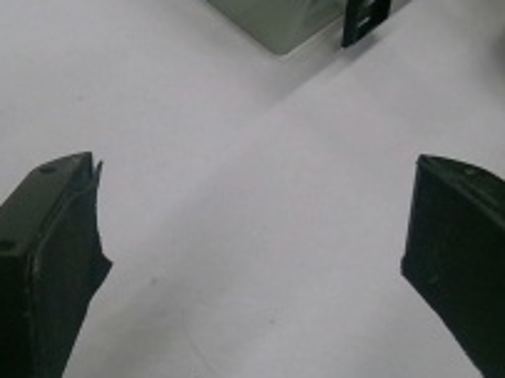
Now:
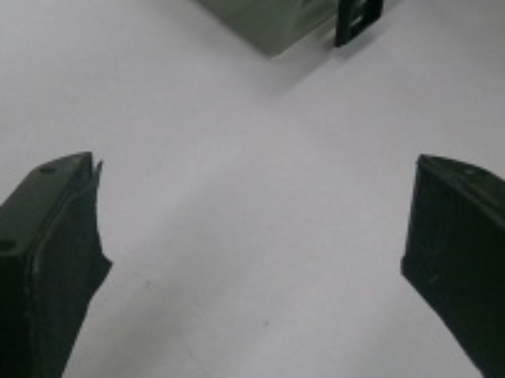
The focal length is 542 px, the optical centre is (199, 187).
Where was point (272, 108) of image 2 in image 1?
[279, 107]
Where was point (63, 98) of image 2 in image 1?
[71, 95]
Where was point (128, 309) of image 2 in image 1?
[133, 306]
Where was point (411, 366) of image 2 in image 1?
[416, 366]
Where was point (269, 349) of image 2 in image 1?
[274, 347]
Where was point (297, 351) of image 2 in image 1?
[301, 350]
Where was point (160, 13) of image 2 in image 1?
[168, 12]
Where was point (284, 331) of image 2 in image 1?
[289, 330]
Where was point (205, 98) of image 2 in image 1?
[212, 96]
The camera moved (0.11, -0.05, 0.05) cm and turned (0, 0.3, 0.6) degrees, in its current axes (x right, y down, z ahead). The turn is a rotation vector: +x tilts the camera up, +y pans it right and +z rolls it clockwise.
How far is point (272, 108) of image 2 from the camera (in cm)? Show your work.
In image 1: (279, 107)
Lens distortion: small
Corrected for the turn = (279, 107) rotated by (0, -0.3, -0.6) degrees = (275, 106)
Disparity in x = 275 - 272 = 3 px, too small to triangulate
Depth ≈ 19.0 cm
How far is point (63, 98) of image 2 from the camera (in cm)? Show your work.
In image 1: (71, 95)
Lens distortion: small
Corrected for the turn = (71, 95) rotated by (0, -0.3, -0.6) degrees = (67, 96)
Disparity in x = 67 - 63 = 4 px, too small to triangulate
Depth ≈ 17.6 cm
